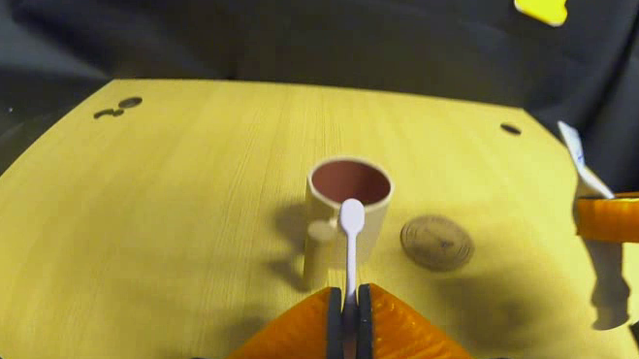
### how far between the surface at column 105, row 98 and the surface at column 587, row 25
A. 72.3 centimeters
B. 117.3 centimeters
B

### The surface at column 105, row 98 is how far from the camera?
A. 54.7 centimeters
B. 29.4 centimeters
A

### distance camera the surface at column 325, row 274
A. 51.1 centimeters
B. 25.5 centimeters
B

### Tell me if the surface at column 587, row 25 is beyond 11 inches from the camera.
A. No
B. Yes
B

